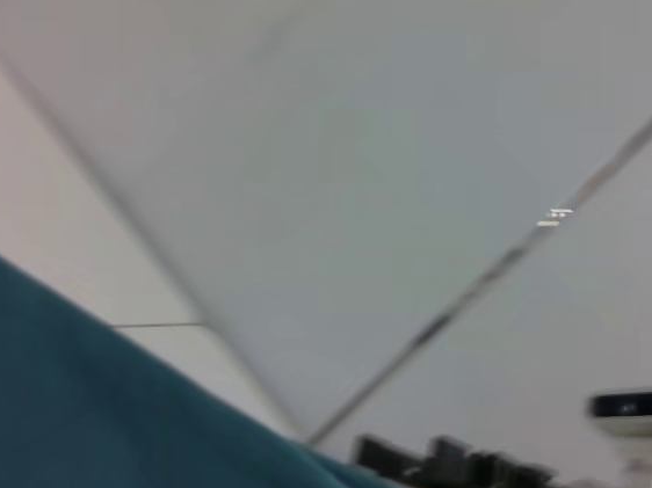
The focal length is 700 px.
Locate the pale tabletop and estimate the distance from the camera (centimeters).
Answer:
[52,192], 77.1 centimeters

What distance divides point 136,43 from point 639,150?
57.1cm

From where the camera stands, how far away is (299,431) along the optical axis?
736 millimetres

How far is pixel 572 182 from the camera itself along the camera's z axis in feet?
2.21

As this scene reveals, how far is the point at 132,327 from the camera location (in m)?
0.67

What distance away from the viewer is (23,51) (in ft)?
2.94

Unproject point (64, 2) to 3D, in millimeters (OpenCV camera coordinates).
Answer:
(-328, -303, 886)

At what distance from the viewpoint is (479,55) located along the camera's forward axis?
715mm

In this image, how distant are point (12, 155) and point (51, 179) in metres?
0.05

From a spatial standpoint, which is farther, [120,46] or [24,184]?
[120,46]

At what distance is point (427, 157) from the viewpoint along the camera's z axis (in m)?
0.72

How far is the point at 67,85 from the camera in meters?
0.87

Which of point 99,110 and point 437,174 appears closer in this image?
point 437,174

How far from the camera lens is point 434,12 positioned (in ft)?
2.41

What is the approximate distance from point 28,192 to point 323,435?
1.287 ft

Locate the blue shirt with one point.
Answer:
(75, 414)

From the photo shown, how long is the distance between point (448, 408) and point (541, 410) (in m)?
0.09

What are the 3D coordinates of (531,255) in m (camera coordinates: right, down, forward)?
(0.196, 0.011, 0.680)
